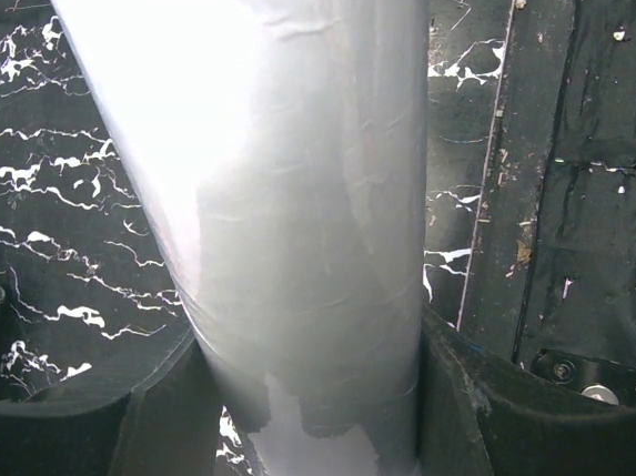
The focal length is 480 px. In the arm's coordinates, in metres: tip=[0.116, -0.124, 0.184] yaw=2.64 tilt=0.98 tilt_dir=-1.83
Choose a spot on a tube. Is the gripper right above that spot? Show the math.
Tube: pixel (255, 76)
Spot straight below the gripper: (409, 291)
Offset right in the picture: about 0.021 m, ignoring height (the point only appears left of the landing spot because of the viewpoint)
Offset up in the picture: about 0.036 m
Picture right, in the arm's axes = (cos(yaw), sin(yaw)) = (cos(2.64), sin(2.64)) = (-0.877, 0.481)
Picture up, in the arm's axes = (-sin(yaw), cos(yaw)) = (-0.481, -0.877)
Move = offset right * picture right + offset up * picture up = 0.021 * (-0.877, 0.481) + 0.036 * (-0.481, -0.877) = (-0.036, -0.021) m
New position = tip + move = (0.116, -0.124) + (-0.036, -0.021) = (0.080, -0.145) m
Distance to move = sqrt((-0.036)^2 + (-0.021)^2) = 0.042 m
Lined up (within 0.02 m)? 0.042 >= 0.02, so no
